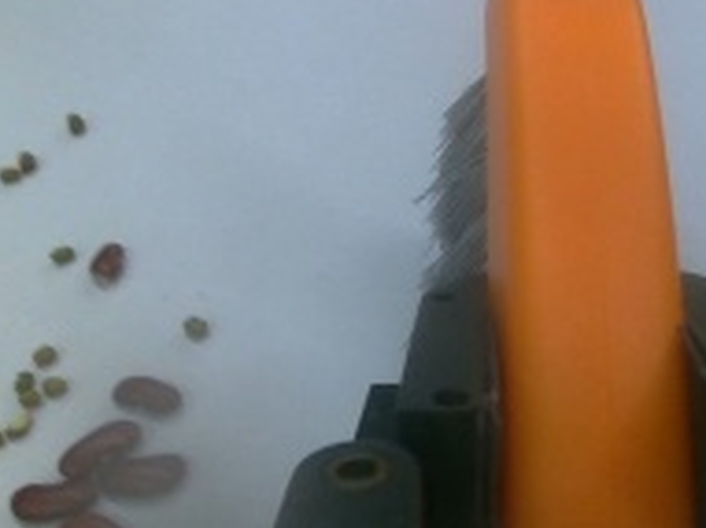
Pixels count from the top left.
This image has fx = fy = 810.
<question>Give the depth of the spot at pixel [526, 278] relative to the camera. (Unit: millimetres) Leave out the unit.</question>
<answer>85</answer>
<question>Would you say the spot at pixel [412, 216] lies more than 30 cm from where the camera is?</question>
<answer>no</answer>
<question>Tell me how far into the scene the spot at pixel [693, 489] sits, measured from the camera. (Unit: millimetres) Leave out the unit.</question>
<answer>77</answer>
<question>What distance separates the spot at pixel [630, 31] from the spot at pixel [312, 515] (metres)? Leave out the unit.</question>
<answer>0.07</answer>
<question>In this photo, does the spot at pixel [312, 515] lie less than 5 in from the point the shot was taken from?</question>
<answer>yes</answer>
